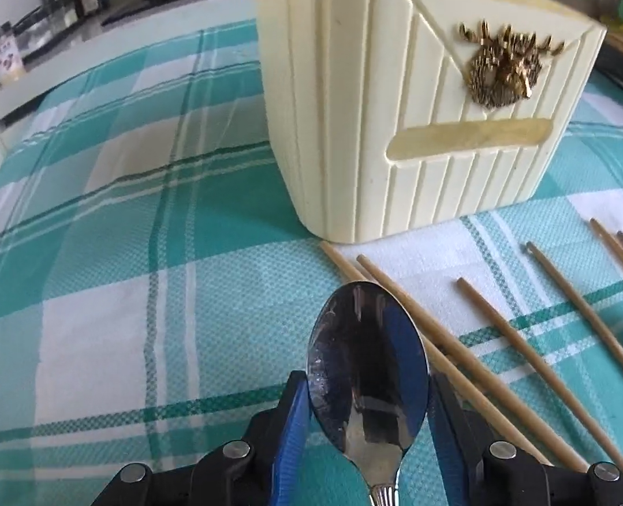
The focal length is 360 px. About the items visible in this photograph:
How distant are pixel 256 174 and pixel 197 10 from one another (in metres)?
0.390

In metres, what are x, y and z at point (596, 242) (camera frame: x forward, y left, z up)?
(0.175, -0.181, 0.013)

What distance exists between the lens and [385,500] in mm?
82

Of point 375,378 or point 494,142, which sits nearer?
point 375,378

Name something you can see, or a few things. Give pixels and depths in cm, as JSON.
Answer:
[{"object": "cream ribbed holder", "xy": [417, 101], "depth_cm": 12.1}]

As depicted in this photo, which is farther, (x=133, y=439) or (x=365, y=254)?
(x=365, y=254)

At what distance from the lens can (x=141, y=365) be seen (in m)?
0.148

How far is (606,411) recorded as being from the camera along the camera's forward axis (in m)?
0.112

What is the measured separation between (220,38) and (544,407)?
1.723 feet

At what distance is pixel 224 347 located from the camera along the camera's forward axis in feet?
0.498

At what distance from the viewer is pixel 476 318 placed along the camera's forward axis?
0.151 meters

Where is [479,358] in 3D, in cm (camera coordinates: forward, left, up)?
(13.8, -7.3, -4.5)

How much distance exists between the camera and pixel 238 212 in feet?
0.664

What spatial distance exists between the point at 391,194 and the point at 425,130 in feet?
0.115

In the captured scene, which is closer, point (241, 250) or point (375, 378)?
point (375, 378)

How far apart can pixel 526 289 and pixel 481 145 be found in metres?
0.077

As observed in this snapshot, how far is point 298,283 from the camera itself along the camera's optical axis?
0.557 ft

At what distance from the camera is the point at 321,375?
0.341 ft
